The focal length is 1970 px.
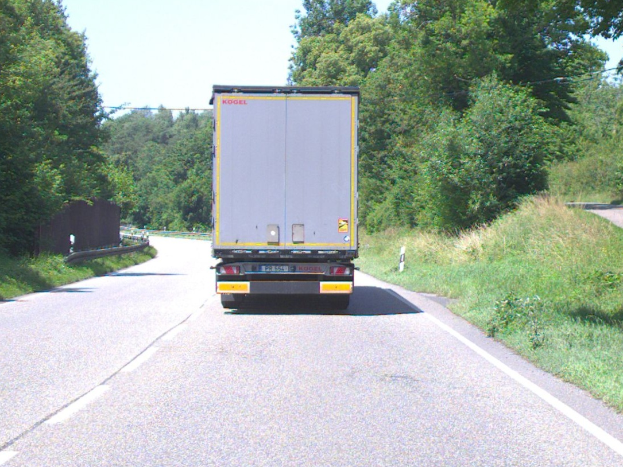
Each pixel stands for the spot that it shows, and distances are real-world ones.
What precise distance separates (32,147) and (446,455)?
56188 mm

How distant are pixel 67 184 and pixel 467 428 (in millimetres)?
57999

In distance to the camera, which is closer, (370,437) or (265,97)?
(370,437)

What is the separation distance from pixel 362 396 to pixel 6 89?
45517 millimetres

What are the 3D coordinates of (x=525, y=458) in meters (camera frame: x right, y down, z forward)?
(1.44, 1.50, 13.16)

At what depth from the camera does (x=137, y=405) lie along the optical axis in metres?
17.2

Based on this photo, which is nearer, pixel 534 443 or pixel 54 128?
pixel 534 443

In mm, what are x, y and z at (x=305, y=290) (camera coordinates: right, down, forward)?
(-110, 965, 33548)

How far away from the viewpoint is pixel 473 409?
1677 centimetres

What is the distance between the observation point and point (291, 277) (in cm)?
3470

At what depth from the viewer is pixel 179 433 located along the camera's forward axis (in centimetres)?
1478

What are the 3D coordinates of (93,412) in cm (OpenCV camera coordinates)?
(-181, 148, 1643)

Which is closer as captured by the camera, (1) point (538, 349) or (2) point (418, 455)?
(2) point (418, 455)

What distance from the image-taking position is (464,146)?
262 feet

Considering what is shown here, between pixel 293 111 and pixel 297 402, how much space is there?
1640cm

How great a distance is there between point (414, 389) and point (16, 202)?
48.8m

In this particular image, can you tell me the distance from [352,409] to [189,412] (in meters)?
1.38

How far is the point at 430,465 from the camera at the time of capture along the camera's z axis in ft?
41.4

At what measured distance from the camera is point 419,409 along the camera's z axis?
16.7m

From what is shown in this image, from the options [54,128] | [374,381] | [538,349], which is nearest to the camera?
[374,381]

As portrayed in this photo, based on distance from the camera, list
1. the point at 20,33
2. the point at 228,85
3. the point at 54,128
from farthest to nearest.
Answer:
the point at 54,128, the point at 20,33, the point at 228,85

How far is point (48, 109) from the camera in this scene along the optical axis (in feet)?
244

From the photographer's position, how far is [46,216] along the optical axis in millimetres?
68602
